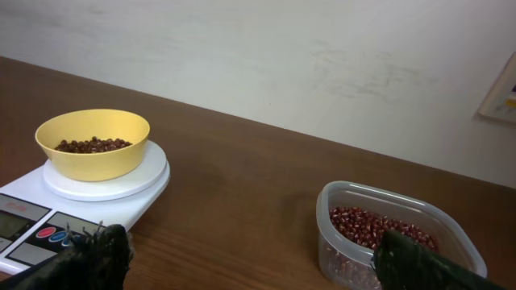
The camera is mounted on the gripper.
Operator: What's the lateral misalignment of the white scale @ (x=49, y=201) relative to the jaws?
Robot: left 22.8 cm
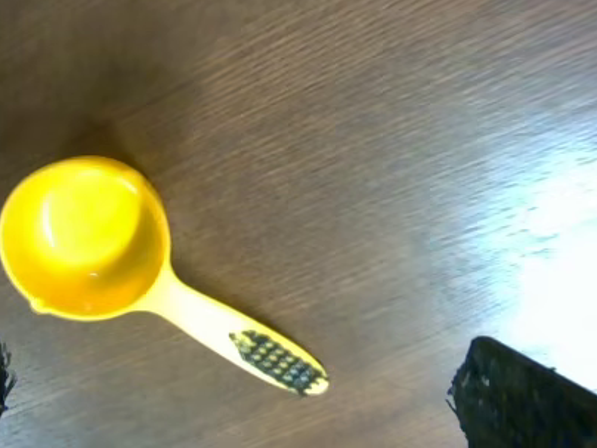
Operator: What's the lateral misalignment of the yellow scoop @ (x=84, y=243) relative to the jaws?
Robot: left 6.6 cm
